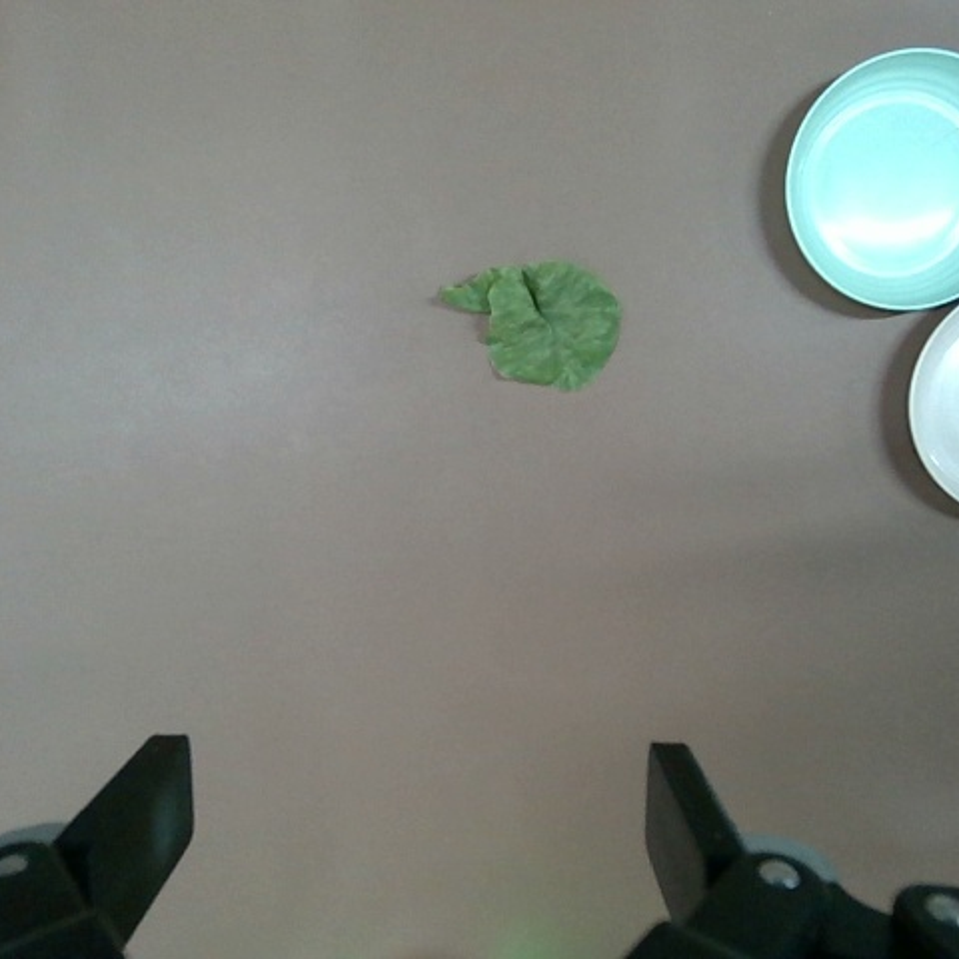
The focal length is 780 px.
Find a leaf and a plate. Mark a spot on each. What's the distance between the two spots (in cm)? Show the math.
Leaf: at (554, 314), depth ≈ 63.9 cm
Plate: at (914, 164), depth ≈ 62.3 cm
Difference in the image plane ≈ 31.4 cm
Depth difference = 63.9 − 62.3 = 1.6 cm
Total distance = √(difference in the image plane² + depth difference²) = √(31.4² + 1.6²) = 31.4 cm
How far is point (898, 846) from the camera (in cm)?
69.4
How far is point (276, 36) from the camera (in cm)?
62.1
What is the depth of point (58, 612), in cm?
67.9
